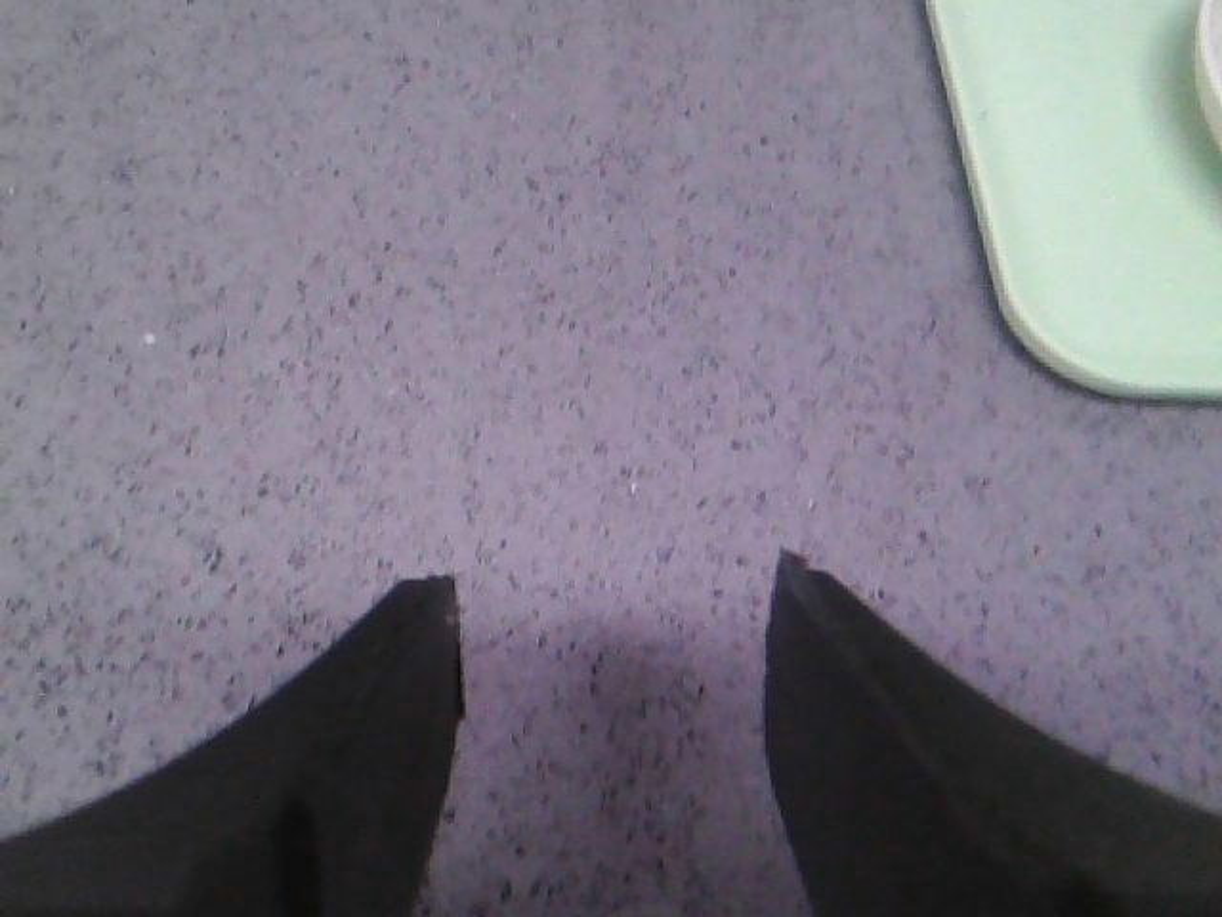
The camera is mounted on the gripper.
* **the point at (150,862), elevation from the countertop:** 0.151 metres
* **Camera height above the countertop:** 0.221 metres
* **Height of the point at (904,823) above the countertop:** 0.138 metres
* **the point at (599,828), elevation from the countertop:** 0.000 metres
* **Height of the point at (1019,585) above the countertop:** 0.000 metres
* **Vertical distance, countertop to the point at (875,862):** 0.130 metres
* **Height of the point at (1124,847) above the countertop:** 0.155 metres
